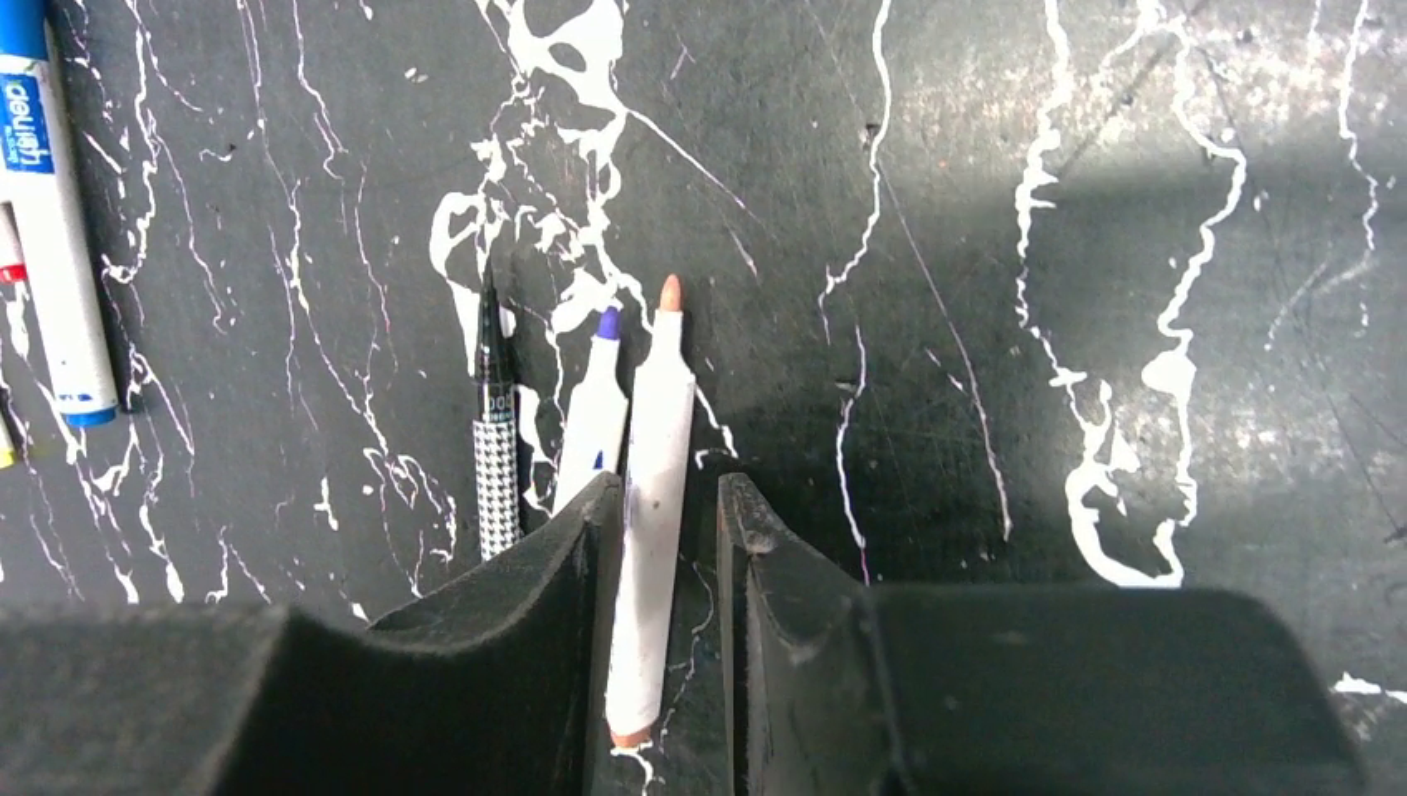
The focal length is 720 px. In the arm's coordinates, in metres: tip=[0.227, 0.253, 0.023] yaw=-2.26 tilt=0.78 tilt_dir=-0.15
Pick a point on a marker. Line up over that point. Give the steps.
Marker: pixel (657, 460)
Spot straight below the gripper: (679, 482)
Error right in the picture ≈ -0.005 m
Error up in the picture ≈ 0.004 m
Picture right, in the arm's axes = (cos(yaw), sin(yaw)) = (cos(-2.26), sin(-2.26)) = (-0.636, -0.772)
Picture up, in the arm's axes = (-sin(yaw), cos(yaw)) = (0.772, -0.636)
Move = error right × picture right + error up × picture up = -0.005 × (-0.636, -0.772) + 0.004 × (0.772, -0.636) = (0.006, 0.001) m
New position = tip + move = (0.227, 0.253) + (0.006, 0.001) = (0.233, 0.254) m
Distance to move = √(0.006² + 0.001²) = 0.006 m
Already lined up (within 0.02 m)? 0.006 < 0.02, so yes
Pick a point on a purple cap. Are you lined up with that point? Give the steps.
Purple cap: pixel (608, 330)
Spot straight below the gripper: (679, 482)
Error right in the picture ≈ -0.014 m
Error up in the picture ≈ 0.031 m
Picture right, in the arm's axes = (cos(yaw), sin(yaw)) = (cos(-2.26), sin(-2.26)) = (-0.636, -0.772)
Picture up, in the arm's axes = (-sin(yaw), cos(yaw)) = (0.772, -0.636)
Move = error right × picture right + error up × picture up = -0.014 × (-0.636, -0.772) + 0.031 × (0.772, -0.636) = (0.033, -0.009) m
New position = tip + move = (0.227, 0.253) + (0.033, -0.009) = (0.260, 0.244) m
Distance to move = √(0.033² + (-0.009)²) = 0.034 m
Lined up (within 0.02 m)? 0.034 ≥ 0.02, so no
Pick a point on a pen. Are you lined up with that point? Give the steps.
Pen: pixel (598, 405)
Spot straight below the gripper: (679, 482)
Error right in the picture ≈ -0.018 m
Error up in the picture ≈ 0.015 m
Picture right, in the arm's axes = (cos(yaw), sin(yaw)) = (cos(-2.26), sin(-2.26)) = (-0.636, -0.772)
Picture up, in the arm's axes = (-sin(yaw), cos(yaw)) = (0.772, -0.636)
Move = error right × picture right + error up × picture up = -0.018 × (-0.636, -0.772) + 0.015 × (0.772, -0.636) = (0.023, 0.004) m
New position = tip + move = (0.227, 0.253) + (0.023, 0.004) = (0.250, 0.257) m
Distance to move = √(0.023² + 0.004²) = 0.023 m
Lined up (within 0.02 m)? 0.023 ≥ 0.02, so no
